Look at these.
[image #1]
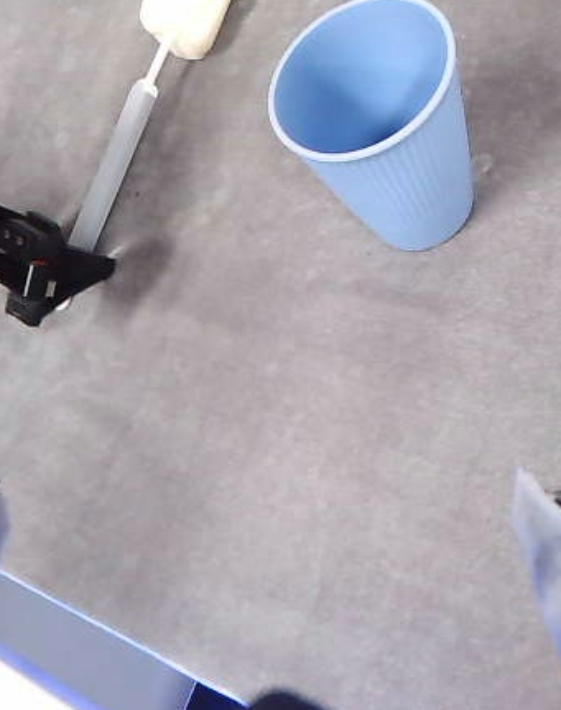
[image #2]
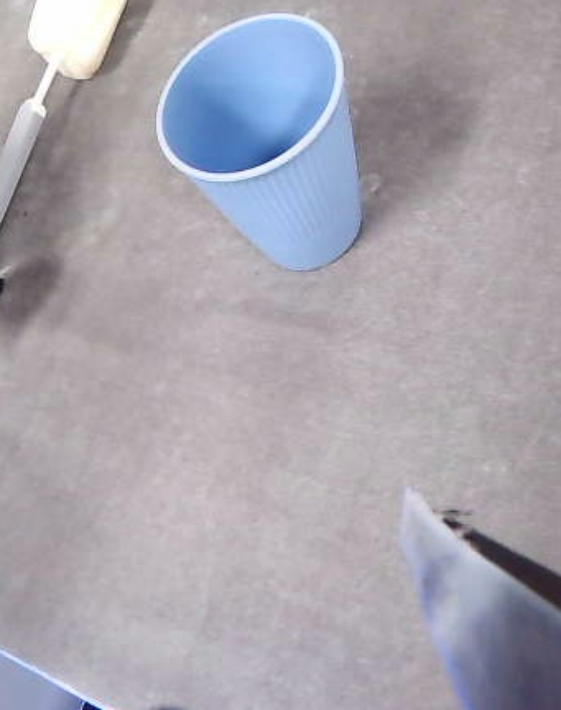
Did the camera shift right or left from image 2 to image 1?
Left.
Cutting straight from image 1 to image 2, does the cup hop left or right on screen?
Left.
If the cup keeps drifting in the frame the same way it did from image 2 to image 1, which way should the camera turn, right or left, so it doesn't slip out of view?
Right.
